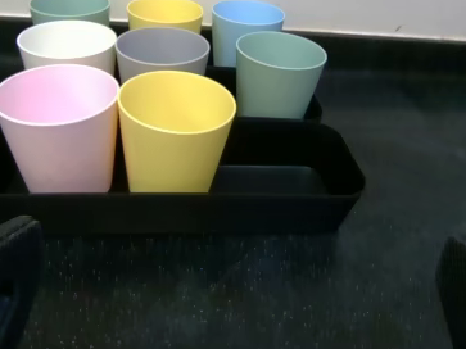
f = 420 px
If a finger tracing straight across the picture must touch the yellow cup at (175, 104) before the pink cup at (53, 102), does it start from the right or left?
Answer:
Right.
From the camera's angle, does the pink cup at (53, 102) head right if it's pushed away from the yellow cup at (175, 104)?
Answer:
No.
